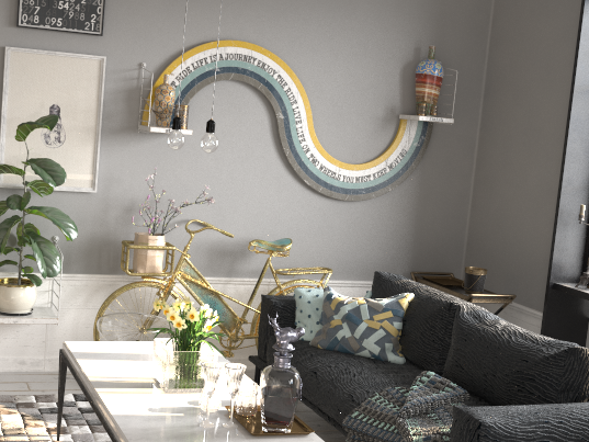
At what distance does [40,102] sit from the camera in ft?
18.1

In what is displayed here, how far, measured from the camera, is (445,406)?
4225mm

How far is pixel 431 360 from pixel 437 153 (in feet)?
6.48

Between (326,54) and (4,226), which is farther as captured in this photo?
(326,54)

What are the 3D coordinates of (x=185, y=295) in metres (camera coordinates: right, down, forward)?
(-0.68, 0.47, 6.03)

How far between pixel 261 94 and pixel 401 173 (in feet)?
3.64

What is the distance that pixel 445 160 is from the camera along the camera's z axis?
6.62 meters

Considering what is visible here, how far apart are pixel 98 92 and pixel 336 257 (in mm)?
1896

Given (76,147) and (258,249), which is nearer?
(76,147)

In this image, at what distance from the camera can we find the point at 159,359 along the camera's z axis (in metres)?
3.90

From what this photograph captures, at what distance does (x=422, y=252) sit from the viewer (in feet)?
21.8

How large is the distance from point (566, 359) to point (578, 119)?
2.07 meters

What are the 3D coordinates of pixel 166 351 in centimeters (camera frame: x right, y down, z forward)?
(-51, 52, 382)

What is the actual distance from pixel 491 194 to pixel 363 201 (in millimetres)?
853

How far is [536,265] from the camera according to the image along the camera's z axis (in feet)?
19.8

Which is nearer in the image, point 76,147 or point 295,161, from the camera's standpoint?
point 76,147

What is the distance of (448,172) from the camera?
21.8ft

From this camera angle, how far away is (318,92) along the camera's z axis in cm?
619

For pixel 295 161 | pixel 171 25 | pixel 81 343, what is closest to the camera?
pixel 81 343

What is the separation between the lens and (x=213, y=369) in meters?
3.45

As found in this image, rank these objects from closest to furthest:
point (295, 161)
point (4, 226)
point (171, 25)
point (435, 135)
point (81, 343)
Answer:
point (81, 343) < point (4, 226) < point (171, 25) < point (295, 161) < point (435, 135)

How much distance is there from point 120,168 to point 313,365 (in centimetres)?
172

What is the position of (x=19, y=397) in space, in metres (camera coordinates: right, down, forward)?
(-1.48, 0.95, 5.14)
